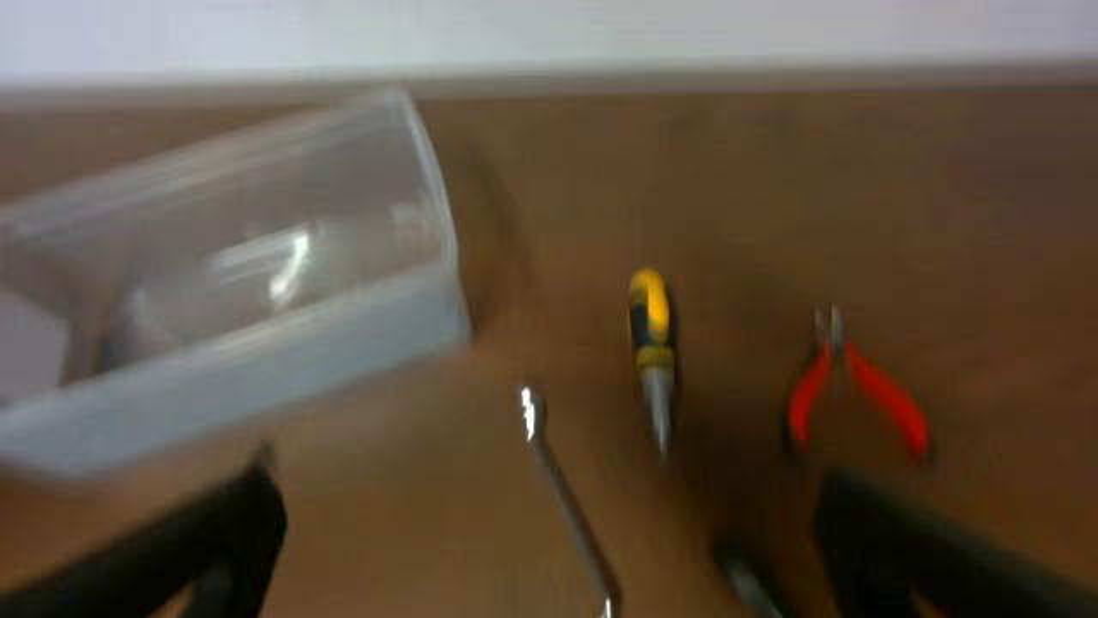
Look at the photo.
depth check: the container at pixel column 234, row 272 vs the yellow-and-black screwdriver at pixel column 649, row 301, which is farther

The container.

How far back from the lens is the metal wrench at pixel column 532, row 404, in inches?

14.5 inches.

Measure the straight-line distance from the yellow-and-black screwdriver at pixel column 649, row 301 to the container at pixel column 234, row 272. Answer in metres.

0.352 metres.

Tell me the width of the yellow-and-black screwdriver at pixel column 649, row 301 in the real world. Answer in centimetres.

2.6 centimetres.

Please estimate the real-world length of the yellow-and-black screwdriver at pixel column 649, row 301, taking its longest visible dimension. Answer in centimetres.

11.9 centimetres.

